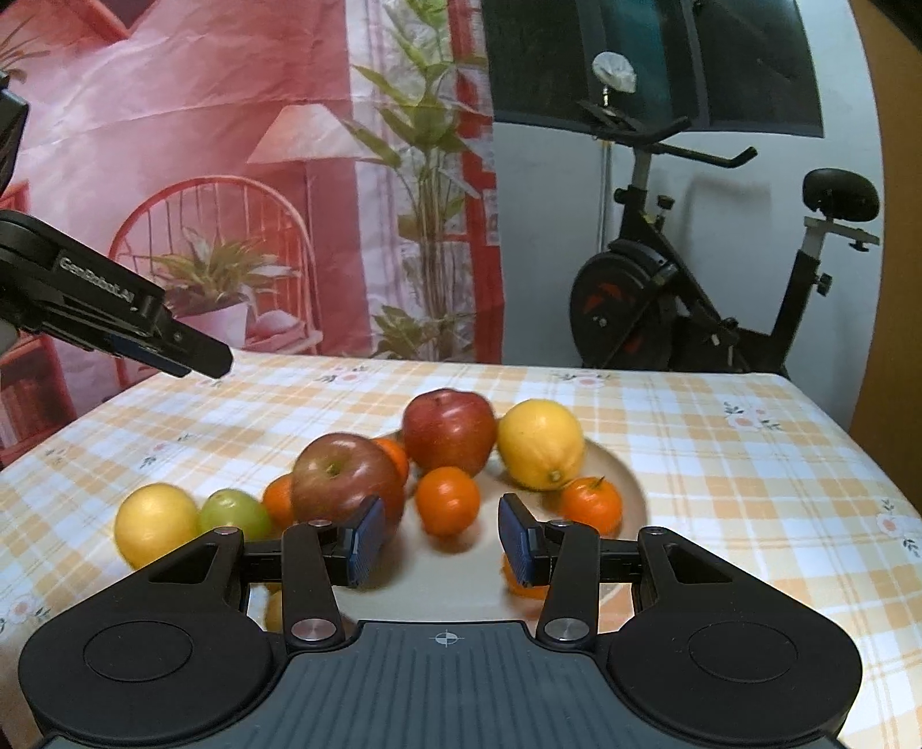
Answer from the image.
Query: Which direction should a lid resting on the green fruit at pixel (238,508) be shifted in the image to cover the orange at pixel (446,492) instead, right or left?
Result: Right.
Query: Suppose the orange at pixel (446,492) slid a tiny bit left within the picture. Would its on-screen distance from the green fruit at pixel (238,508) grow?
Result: No.
